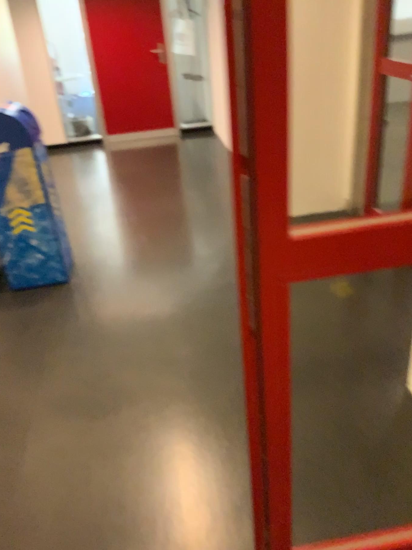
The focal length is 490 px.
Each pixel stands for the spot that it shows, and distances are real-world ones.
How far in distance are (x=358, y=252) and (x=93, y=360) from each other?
70.5 inches

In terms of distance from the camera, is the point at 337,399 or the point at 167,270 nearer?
the point at 337,399

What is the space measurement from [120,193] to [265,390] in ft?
12.4

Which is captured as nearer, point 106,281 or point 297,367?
point 297,367

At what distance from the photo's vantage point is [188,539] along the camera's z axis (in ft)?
5.09

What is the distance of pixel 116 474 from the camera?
1.79m

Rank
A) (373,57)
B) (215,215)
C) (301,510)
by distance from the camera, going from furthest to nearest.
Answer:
1. (215,215)
2. (373,57)
3. (301,510)

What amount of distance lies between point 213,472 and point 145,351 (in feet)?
2.71

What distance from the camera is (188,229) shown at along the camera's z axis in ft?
12.3

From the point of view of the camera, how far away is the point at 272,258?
0.91 metres

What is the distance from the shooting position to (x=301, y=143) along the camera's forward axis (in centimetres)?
350

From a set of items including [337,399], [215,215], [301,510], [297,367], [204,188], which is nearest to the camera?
[301,510]

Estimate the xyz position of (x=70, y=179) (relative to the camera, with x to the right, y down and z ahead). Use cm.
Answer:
(-138, -97, 497)

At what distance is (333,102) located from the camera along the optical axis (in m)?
3.44

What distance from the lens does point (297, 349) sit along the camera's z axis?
2.39 metres

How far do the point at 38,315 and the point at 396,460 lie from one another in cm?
202

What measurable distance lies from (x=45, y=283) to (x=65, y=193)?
1715 mm

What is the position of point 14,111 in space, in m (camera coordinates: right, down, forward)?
(-1.08, -0.92, 2.74)

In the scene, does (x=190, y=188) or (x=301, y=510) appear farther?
(x=190, y=188)

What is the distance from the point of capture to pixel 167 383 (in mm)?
2218

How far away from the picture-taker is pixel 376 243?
0.90 meters

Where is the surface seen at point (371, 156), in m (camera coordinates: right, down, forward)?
(1.09, -0.78, 3.23)

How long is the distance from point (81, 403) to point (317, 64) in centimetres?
266
